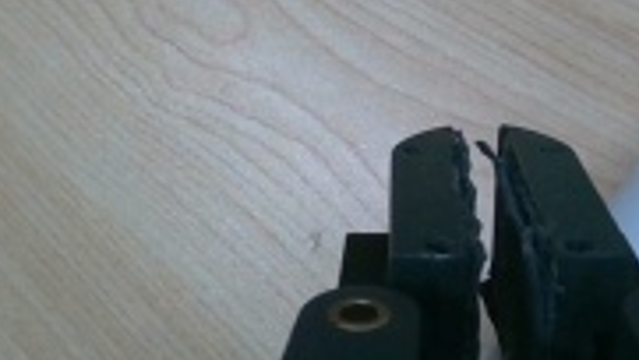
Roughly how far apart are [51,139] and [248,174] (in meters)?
0.04

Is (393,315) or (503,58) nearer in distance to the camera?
(393,315)

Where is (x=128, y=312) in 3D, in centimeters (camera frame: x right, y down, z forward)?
(-3.3, 2.3, 13.9)

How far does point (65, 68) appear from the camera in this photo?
16.5cm

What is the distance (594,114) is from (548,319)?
0.07m

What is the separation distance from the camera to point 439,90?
14.3 centimetres

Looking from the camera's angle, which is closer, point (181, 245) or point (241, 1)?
point (181, 245)

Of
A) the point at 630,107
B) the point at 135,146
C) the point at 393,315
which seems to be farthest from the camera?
the point at 135,146

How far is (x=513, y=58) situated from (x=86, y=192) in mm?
85

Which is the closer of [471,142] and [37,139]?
[471,142]

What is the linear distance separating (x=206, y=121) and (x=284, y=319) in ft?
0.14

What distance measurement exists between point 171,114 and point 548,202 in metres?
0.09

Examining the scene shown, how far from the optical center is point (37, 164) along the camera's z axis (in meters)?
0.16

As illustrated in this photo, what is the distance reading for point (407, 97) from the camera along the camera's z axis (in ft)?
0.47

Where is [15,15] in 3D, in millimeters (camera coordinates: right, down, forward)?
(-66, -36, 174)

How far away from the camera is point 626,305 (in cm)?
7.0

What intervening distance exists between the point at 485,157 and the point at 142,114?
70 mm

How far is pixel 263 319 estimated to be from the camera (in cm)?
13.3

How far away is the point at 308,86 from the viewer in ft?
0.49

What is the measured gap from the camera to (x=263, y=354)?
0.13 meters

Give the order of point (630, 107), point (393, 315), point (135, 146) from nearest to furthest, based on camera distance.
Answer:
point (393, 315) → point (630, 107) → point (135, 146)

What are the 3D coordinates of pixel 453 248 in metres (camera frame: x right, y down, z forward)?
(0.014, 0.007, 0.078)

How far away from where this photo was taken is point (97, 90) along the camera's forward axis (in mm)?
161
